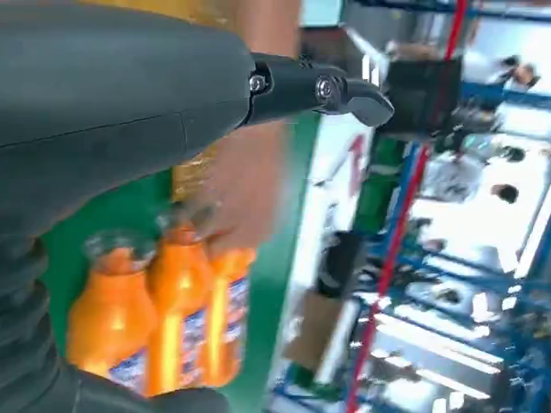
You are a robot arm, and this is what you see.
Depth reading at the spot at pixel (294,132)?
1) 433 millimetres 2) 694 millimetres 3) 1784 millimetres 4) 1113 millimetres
2) 694 millimetres
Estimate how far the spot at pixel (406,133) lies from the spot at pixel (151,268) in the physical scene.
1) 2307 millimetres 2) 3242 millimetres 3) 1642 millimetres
3) 1642 millimetres
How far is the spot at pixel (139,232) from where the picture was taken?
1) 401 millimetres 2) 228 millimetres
1) 401 millimetres
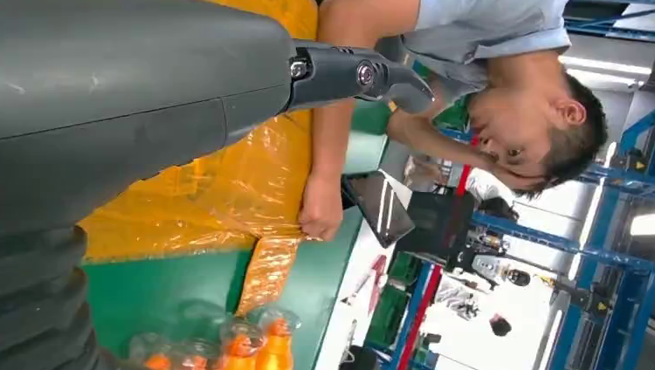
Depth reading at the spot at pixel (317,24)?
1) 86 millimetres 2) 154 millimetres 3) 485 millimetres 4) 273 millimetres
3) 485 millimetres
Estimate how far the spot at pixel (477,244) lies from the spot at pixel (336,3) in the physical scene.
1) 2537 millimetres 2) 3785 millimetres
2) 3785 millimetres
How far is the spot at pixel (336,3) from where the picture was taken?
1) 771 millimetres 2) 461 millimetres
2) 461 millimetres
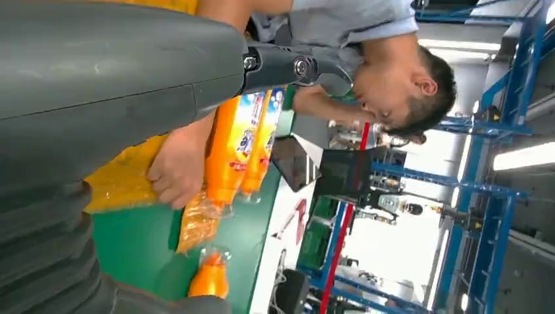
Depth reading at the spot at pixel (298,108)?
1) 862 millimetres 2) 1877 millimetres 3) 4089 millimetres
1) 862 millimetres
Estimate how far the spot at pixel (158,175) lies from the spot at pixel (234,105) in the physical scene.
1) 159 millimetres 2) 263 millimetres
1) 159 millimetres
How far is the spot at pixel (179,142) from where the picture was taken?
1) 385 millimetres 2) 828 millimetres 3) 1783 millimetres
1) 385 millimetres
